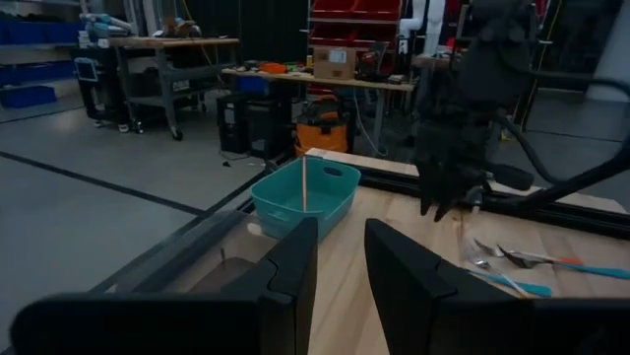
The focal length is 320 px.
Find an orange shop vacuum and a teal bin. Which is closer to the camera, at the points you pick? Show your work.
Orange shop vacuum: pixel (322, 119), depth ≈ 277.8 cm
Teal bin: pixel (333, 177), depth ≈ 66.6 cm
Depths: 66.6 < 277.8
Closer to the camera: teal bin
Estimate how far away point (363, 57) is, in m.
2.811
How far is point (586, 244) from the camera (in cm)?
56.6
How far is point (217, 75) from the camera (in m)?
3.743
